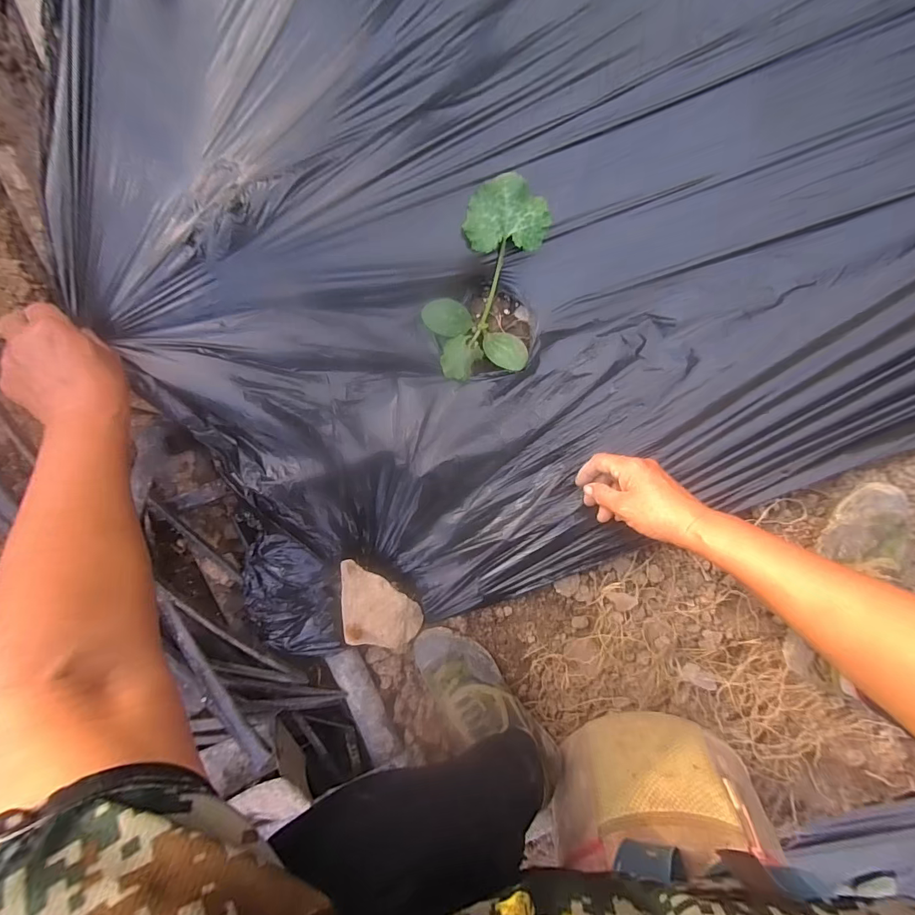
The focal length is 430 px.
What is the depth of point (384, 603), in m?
0.52
